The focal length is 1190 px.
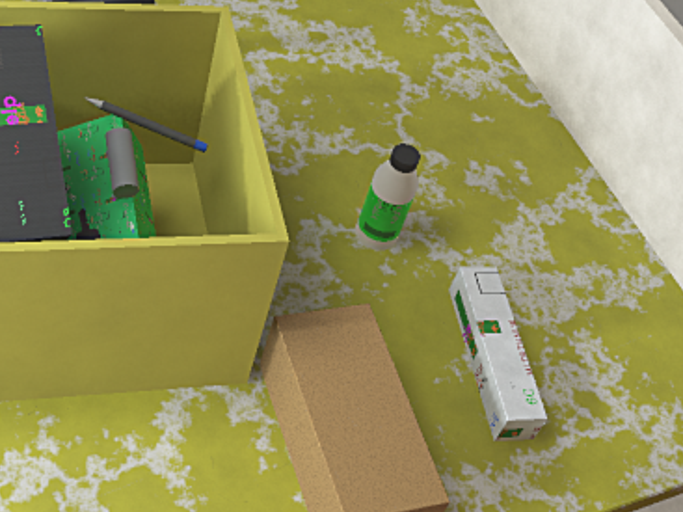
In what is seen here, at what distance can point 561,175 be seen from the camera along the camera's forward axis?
1463 mm

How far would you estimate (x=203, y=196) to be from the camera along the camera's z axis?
128.6 centimetres

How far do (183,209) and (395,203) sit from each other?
23.0 centimetres

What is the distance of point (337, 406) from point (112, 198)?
11.09 inches

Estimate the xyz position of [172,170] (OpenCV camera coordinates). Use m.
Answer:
(-0.187, -0.095, 1.322)

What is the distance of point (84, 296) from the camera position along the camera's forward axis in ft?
3.287

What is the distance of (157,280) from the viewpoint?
3.303 ft

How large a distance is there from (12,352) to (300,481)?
28.7 centimetres

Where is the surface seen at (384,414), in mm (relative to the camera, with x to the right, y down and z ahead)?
(39, 144, 1083)

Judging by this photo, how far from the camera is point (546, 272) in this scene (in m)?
1.355

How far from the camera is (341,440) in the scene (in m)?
1.055

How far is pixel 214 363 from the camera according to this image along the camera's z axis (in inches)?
44.47

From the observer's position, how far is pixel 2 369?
41.64 inches

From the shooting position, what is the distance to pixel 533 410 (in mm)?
1176

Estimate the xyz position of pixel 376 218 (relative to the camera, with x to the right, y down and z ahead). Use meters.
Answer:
(0.038, -0.040, 1.283)
